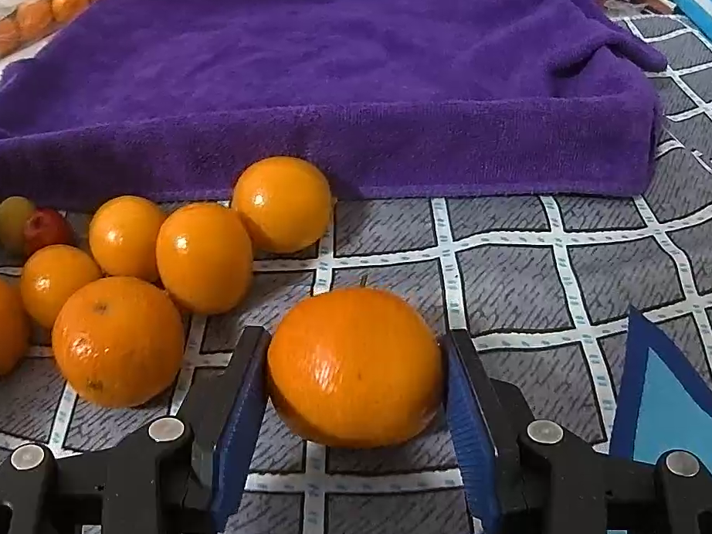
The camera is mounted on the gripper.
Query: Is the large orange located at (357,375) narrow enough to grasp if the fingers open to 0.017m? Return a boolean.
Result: false
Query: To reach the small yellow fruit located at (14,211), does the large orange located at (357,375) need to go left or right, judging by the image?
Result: left
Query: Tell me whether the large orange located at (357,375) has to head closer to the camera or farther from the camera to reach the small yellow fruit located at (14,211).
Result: farther
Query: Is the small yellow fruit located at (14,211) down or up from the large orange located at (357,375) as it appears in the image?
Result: up
